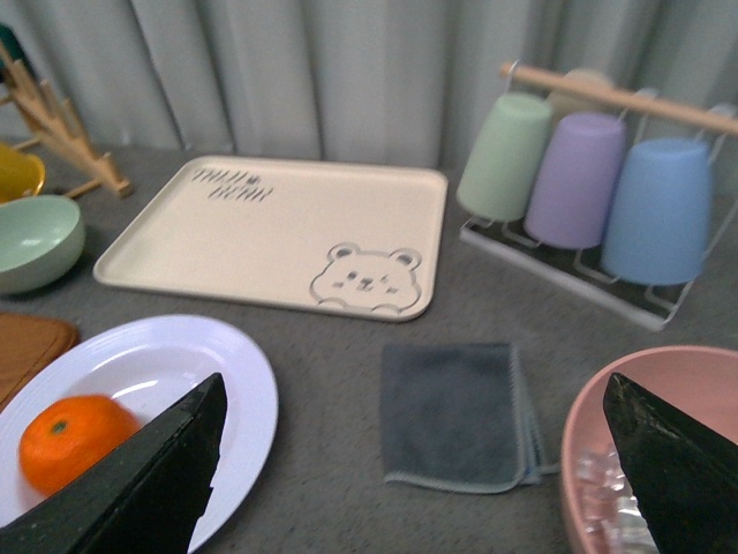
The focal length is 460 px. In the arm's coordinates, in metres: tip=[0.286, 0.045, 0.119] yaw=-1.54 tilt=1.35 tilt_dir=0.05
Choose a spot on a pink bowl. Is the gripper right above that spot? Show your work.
Pink bowl: at (702, 388)
Spot straight below the gripper: below the picture
Offset right in the picture ≈ 0.200 m
Offset up in the picture ≈ 0.120 m
Picture right, in the arm's axes = (cos(yaw), sin(yaw)) = (cos(-1.54), sin(-1.54)) = (0.031, -1.000)
Picture up, in the arm's axes = (-sin(yaw), cos(yaw)) = (1.000, 0.031)
Move = offset right × picture right + offset up × picture up = 0.200 × (0.031, -1.000) + 0.120 × (1.000, 0.031) = (0.126, -0.196) m
Goal = tip + move = (0.286, 0.045) + (0.126, -0.196) = (0.412, -0.151) m
Length of the move = √(0.126² + (-0.196)²) = 0.233 m
Lined up (within 0.02 m)? 0.233 ≥ 0.02, so no
